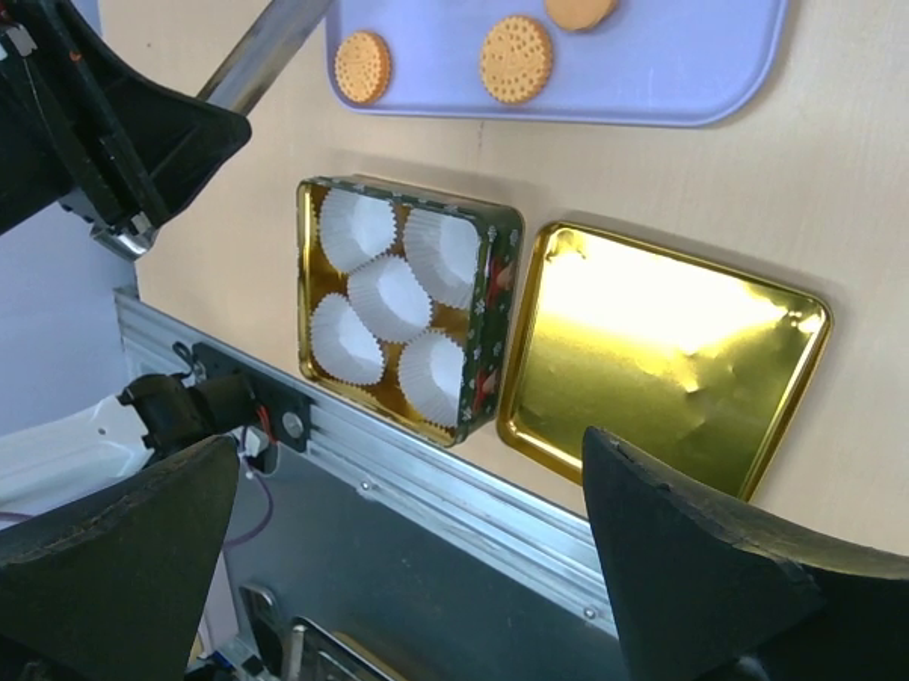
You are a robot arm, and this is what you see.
Input: With x growing to the right, is centre_x minus the metal tray at pixel <678, 61>'s x less than zero? Format: JSON
Output: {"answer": "yes"}
Input: Sweeping your eyes across from the right edge, would the metal tray at pixel <678, 61> be seen after or before the midpoint? Format: JSON
Output: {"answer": "before"}
Input: If you push the gold square metal tin at pixel <665, 348> toward the centre of the photo, on which side of it are you, left or right? Format: JSON
Output: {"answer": "right"}
Input: Which way should the gripper drift, right or left, to bump into the gold square metal tin at pixel <665, 348>? Format: JSON
Output: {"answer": "right"}
